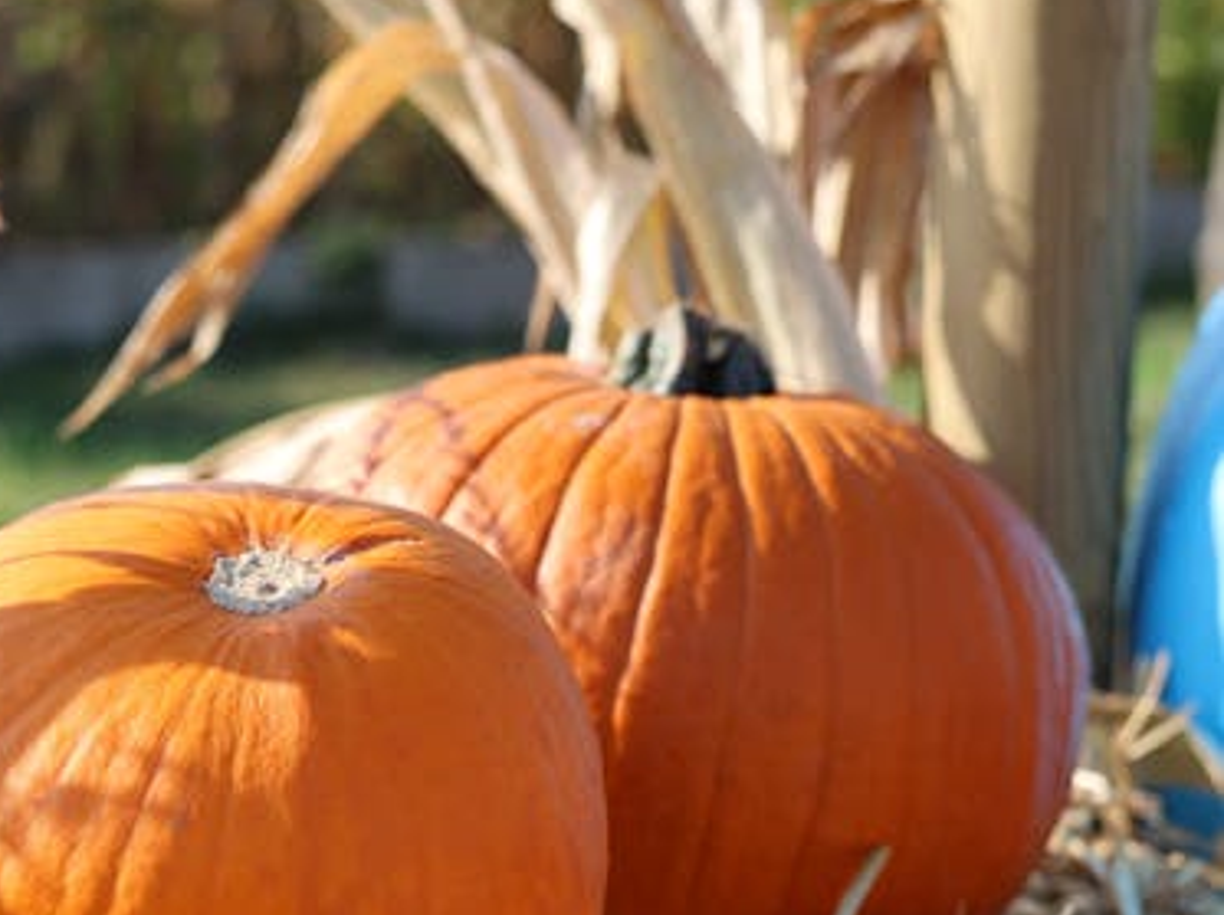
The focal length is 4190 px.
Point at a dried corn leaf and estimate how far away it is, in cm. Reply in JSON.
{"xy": [457, 103], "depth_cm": 186.9}
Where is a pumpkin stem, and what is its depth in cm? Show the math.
Position in the image: (690, 359)
Edge pixels: (618, 352), (772, 368)
Span in the image = √((772 - 618)² + (368 - 352)²) = 155 px
Physical span ≈ 5.7 cm
Distance from the camera = focal length × physical span / span in the image = 4190 × 5.7 / 155 = 154.1 cm
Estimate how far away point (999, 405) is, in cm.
179.9
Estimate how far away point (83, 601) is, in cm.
127.0
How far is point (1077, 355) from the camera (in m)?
1.792
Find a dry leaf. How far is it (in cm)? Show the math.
Position in the image: (267, 211)
Edge pixels: (80, 431), (421, 24)
Span in the image = √((421 - 80)² + (431 - 24)²) = 531 px
Physical span ≈ 23.1 cm
Distance from the camera = focal length × physical span / span in the image = 4190 × 23.1 / 531 = 182.3 cm
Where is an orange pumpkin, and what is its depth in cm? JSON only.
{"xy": [218, 860], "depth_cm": 123.5}
